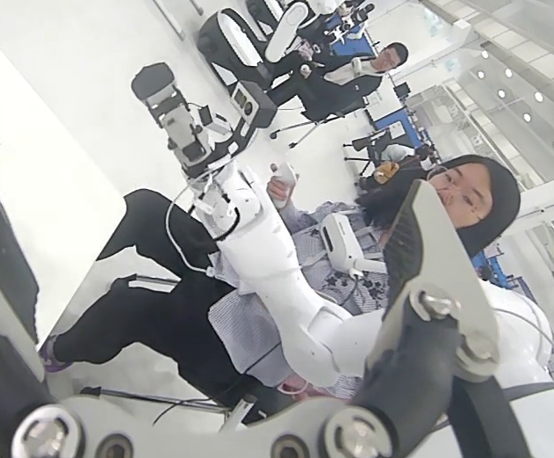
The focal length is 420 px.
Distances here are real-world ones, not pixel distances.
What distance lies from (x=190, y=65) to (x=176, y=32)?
9.92 inches

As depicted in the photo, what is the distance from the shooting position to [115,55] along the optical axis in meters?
1.985

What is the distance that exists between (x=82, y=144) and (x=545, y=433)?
5.380 feet

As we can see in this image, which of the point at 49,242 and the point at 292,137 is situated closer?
the point at 49,242

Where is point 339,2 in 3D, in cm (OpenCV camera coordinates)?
(41.1, -142.8, 255.8)

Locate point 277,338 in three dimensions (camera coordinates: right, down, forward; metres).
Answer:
(-0.001, 0.253, 1.045)

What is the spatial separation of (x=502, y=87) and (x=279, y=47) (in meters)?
5.008

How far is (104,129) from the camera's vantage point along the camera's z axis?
174.0 cm

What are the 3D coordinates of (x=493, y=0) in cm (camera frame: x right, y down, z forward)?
(381.8, -395.0, 726.6)

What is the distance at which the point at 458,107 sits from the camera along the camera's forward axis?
21.806 feet

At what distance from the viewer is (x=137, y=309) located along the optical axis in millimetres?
985

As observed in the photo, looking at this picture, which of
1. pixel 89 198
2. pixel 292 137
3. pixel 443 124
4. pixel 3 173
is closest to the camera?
pixel 3 173

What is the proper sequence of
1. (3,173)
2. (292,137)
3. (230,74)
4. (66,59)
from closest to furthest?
1. (3,173)
2. (66,59)
3. (230,74)
4. (292,137)

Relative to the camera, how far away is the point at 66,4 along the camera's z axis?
5.748 ft

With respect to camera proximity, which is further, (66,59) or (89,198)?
(66,59)

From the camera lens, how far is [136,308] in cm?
98.6

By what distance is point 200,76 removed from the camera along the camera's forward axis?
2817 mm

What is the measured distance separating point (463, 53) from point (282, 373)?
6.892 m

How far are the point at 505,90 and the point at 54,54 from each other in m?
6.840

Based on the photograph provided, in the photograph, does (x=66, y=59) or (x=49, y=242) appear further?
(x=66, y=59)

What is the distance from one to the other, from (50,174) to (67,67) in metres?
1.274

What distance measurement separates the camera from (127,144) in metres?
1.855

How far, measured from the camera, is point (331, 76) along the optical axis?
3162 mm
